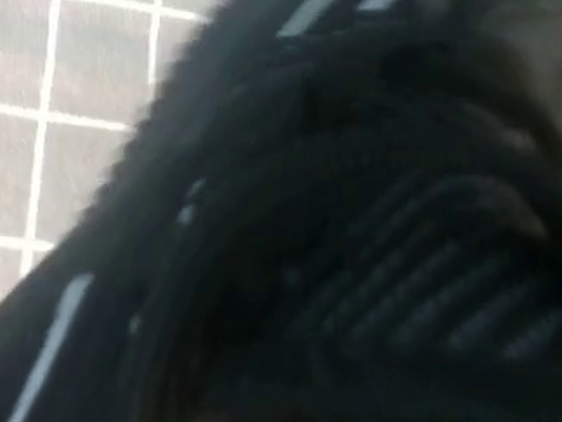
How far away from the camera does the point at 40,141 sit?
371 mm

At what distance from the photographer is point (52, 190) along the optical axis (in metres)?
0.371

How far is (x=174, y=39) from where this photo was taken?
0.397 m

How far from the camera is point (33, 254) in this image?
0.366 metres

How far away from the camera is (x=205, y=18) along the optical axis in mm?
403
